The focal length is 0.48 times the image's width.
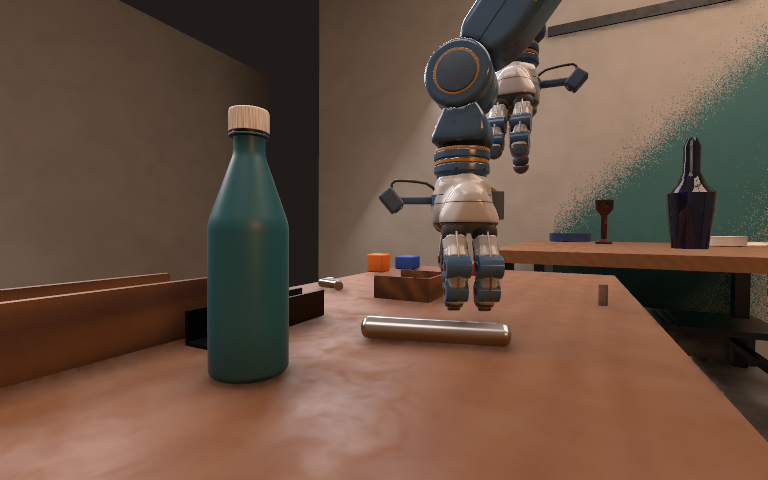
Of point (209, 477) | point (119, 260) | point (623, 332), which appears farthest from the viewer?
point (119, 260)

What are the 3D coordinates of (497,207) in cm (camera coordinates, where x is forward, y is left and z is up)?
(41.3, -12.2, 3.5)

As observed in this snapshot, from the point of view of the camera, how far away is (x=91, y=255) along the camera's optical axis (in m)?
3.953

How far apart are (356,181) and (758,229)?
3.309 metres

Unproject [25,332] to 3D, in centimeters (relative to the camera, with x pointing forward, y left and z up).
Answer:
(25.9, 24.3, -6.3)

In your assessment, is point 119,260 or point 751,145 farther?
point 119,260

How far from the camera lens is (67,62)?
12.266 ft

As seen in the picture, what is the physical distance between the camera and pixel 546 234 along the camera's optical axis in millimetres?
3297

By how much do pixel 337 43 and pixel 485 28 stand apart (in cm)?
434.0

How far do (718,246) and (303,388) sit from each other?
267.1cm

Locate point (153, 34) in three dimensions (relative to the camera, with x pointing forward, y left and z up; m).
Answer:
(4.491, 2.704, 2.411)

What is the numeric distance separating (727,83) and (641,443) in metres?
3.673

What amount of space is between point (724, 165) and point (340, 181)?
3.280m

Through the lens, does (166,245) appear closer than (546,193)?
No

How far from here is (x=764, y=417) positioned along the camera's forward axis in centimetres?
192.4

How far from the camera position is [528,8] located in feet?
1.186

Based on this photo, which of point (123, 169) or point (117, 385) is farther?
point (123, 169)

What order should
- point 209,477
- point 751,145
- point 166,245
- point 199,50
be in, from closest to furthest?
point 209,477
point 751,145
point 166,245
point 199,50

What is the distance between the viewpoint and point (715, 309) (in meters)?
2.799

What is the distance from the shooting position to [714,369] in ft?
8.517

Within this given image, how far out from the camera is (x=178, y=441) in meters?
0.188

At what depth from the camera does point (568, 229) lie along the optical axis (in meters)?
3.221

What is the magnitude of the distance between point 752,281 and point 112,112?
5.931m
